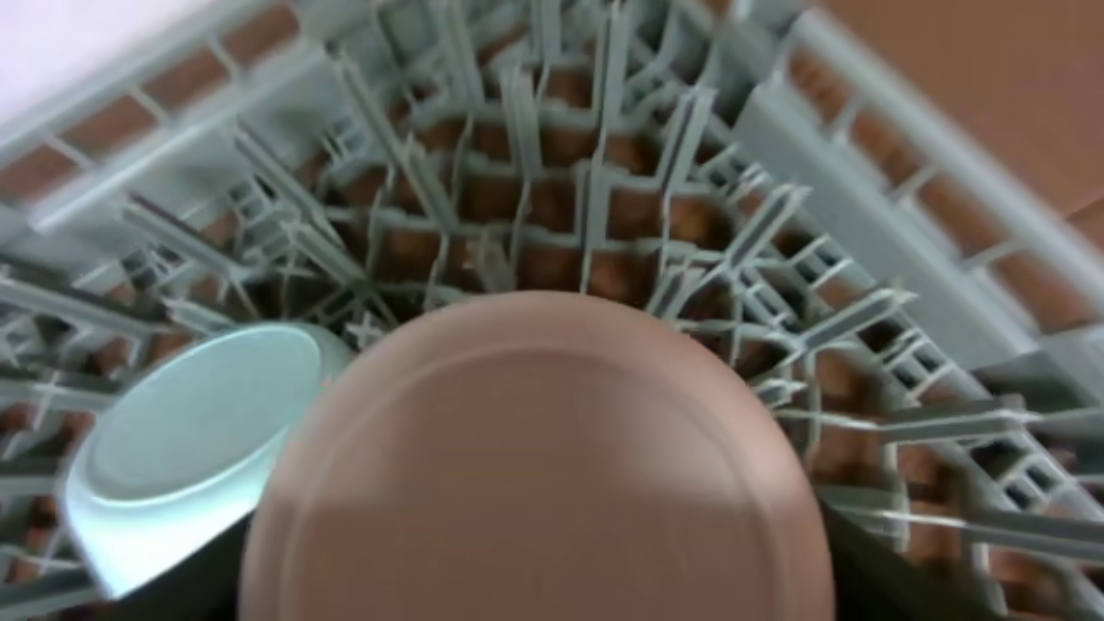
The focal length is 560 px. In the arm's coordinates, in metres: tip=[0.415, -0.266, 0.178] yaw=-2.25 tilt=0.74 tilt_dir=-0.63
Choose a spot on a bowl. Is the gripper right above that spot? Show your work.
Bowl: at (181, 430)
Where the gripper would land: (545, 513)
Error right in the picture ≈ -0.128 m
Error up in the picture ≈ 0.022 m
Picture right, in the arm's axes = (cos(yaw), sin(yaw)) = (cos(-2.25), sin(-2.25)) = (-0.628, -0.778)
Picture up, in the arm's axes = (-sin(yaw), cos(yaw)) = (0.778, -0.628)
Move = error right × picture right + error up × picture up = -0.128 × (-0.628, -0.778) + 0.022 × (0.778, -0.628) = (0.098, 0.086) m
Goal = tip + move = (0.415, -0.266) + (0.098, 0.086) = (0.513, -0.180) m
Distance to move = √(0.098² + 0.086²) = 0.130 m
Lined up (within 0.02 m)? 0.130 ≥ 0.02, so no
